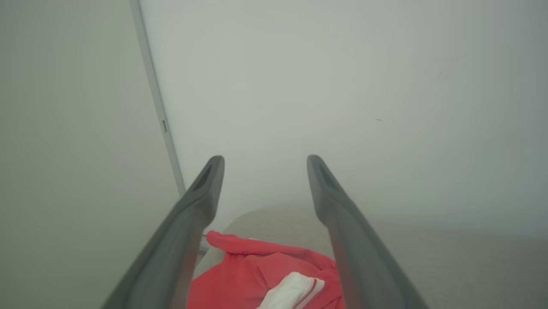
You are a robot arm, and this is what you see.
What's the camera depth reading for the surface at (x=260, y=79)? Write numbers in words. fifty-three centimetres
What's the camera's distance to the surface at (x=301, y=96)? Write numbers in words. fifty-one centimetres
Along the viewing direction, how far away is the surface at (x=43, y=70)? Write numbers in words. thirty-eight centimetres
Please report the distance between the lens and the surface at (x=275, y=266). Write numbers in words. twenty-four centimetres
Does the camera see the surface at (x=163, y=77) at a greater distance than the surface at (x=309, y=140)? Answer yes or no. yes
